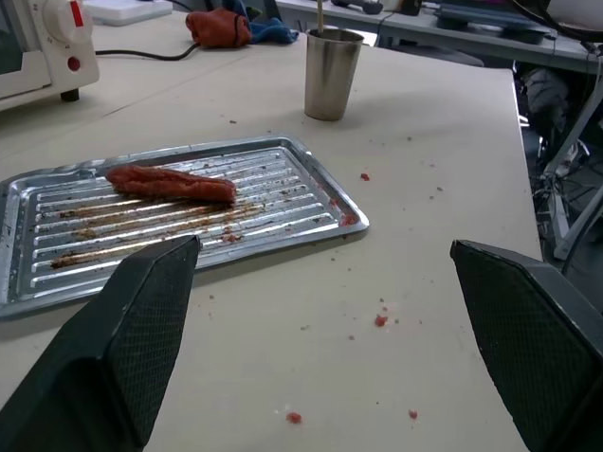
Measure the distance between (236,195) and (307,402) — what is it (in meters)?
0.162

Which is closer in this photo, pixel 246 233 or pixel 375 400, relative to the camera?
pixel 375 400

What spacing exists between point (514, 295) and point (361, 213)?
0.183 metres

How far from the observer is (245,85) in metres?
0.474

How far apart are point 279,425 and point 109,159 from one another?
24.0 centimetres

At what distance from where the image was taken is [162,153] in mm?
297

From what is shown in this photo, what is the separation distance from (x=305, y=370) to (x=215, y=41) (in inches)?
23.04

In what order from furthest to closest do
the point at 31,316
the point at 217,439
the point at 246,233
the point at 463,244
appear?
the point at 246,233
the point at 31,316
the point at 217,439
the point at 463,244

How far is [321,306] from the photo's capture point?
0.633ft

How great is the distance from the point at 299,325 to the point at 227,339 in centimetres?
3.5

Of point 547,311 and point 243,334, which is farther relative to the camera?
point 243,334

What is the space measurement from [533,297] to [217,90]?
0.447m

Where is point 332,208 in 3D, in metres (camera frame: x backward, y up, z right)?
(-0.264, 0.012, 0.022)

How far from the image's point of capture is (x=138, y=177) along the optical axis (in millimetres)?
263

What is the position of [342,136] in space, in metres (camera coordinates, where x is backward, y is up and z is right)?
(-0.371, 0.089, 0.041)

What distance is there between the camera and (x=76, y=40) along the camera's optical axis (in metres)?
0.352

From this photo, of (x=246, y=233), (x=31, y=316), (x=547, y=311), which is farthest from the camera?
(x=246, y=233)

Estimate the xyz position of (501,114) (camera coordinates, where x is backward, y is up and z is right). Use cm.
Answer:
(-47.6, 14.4, 25.7)

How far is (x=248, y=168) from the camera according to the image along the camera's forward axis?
0.303 m

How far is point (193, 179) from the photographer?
26.4cm

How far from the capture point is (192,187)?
0.856 ft

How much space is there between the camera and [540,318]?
67mm

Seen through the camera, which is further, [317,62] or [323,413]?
[317,62]
